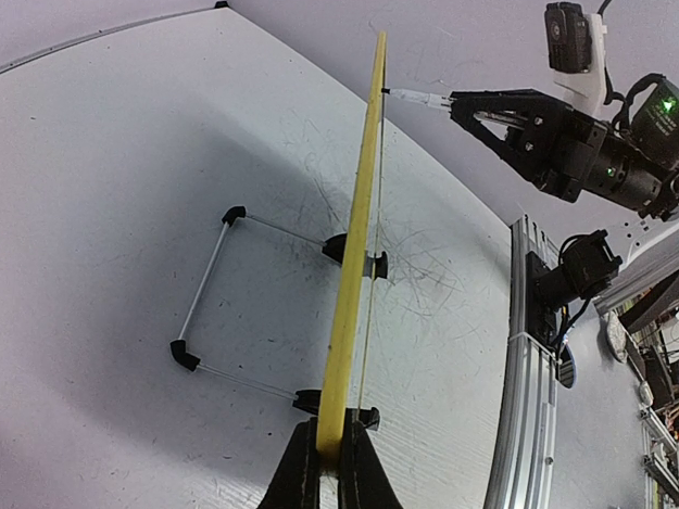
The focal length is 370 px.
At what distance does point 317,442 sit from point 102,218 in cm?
27.8

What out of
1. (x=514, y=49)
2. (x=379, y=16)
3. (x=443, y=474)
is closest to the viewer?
(x=443, y=474)

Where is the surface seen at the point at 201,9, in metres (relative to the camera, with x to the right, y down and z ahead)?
(-0.265, -0.472, 0.570)

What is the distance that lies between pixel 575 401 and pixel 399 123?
572mm

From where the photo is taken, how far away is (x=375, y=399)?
0.31 metres

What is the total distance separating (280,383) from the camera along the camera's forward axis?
277 mm

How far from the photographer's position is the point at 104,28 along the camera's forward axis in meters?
0.40

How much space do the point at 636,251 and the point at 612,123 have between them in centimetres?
27.8

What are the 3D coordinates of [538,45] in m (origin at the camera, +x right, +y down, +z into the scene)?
(0.330, -0.342, 0.481)

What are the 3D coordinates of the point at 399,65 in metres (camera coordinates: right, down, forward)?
(0.107, -0.334, 0.592)

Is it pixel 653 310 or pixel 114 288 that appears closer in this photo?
pixel 114 288

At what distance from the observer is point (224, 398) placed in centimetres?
24.7

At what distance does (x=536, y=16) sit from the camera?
454mm

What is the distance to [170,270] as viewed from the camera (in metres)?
0.28

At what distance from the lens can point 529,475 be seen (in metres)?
0.34

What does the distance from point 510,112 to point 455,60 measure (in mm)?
392

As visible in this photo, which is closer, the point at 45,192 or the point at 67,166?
the point at 45,192

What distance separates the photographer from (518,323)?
48.9 cm

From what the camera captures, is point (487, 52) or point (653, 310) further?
point (653, 310)

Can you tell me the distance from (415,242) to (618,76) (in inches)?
18.83

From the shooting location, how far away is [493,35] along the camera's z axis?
501 mm

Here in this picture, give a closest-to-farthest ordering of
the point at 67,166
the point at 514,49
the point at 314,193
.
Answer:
the point at 67,166 < the point at 314,193 < the point at 514,49

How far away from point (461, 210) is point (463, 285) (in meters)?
0.17
